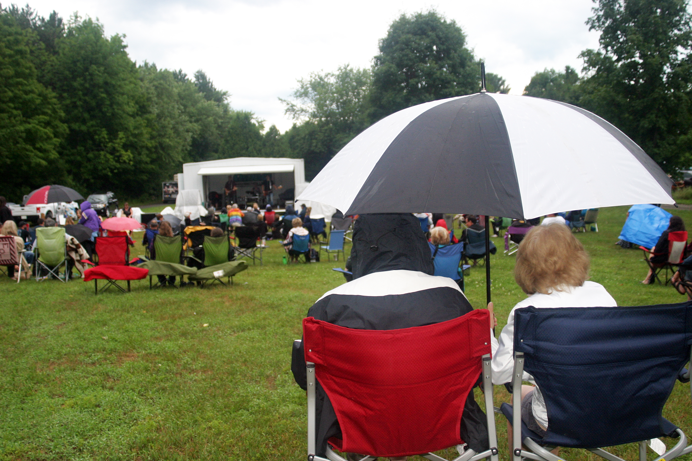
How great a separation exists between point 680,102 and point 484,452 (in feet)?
70.8

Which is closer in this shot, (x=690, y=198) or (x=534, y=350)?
(x=534, y=350)

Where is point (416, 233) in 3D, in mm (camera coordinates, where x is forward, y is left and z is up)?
(2182, -323, -13)

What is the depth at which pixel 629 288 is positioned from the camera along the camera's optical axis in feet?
22.3

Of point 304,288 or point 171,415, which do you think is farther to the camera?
point 304,288

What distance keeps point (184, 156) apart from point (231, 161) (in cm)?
2484

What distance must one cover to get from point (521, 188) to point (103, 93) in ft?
123

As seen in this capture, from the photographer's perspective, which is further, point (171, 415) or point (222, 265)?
point (222, 265)

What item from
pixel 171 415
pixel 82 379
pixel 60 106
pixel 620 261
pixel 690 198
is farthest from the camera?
pixel 60 106

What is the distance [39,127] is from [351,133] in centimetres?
2102

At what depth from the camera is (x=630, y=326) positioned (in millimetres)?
1578

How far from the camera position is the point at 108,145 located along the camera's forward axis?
34.1 meters

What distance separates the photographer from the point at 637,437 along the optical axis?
1692 millimetres

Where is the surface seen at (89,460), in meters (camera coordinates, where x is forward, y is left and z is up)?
(2.59, 1.38, -1.24)

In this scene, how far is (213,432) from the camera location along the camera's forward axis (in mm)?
2852

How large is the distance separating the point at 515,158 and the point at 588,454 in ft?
5.87

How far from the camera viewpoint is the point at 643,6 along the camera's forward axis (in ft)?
61.6

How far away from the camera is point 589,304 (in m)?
1.75

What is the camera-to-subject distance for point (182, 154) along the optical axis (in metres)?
42.6

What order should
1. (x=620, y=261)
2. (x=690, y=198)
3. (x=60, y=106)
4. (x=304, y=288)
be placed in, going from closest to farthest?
(x=304, y=288) < (x=620, y=261) < (x=690, y=198) < (x=60, y=106)

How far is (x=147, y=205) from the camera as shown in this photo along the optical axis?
3594 cm

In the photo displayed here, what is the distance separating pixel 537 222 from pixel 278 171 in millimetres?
14032

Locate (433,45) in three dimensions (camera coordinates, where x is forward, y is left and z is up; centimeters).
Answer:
(2836, -521, 1098)
